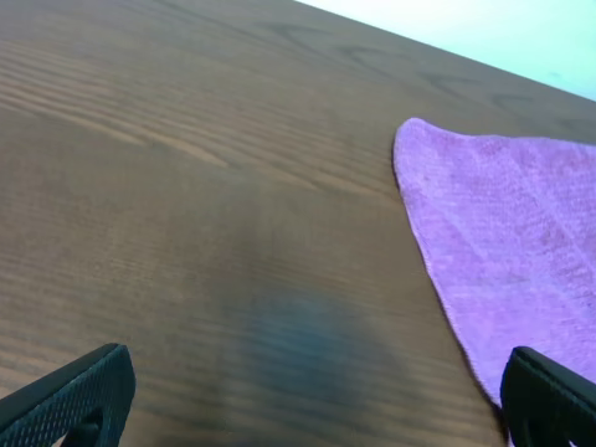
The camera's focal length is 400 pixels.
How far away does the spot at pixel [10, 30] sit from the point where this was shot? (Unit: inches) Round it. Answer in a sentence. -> The spot at pixel [10, 30] lies at roughly 14 inches from the camera.
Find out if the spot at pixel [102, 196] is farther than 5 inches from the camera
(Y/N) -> Y
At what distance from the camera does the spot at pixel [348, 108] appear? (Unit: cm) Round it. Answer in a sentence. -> In camera coordinates, the spot at pixel [348, 108] has a depth of 40 centimeters.
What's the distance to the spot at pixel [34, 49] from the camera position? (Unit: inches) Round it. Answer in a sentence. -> Along the camera's viewing axis, the spot at pixel [34, 49] is 13 inches out.
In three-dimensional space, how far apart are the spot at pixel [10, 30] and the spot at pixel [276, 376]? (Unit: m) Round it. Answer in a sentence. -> Taking depth into account, the spot at pixel [10, 30] and the spot at pixel [276, 376] are 0.36 meters apart.
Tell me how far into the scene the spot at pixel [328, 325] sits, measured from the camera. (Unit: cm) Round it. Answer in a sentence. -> Measured from the camera, the spot at pixel [328, 325] is 24 centimeters away.
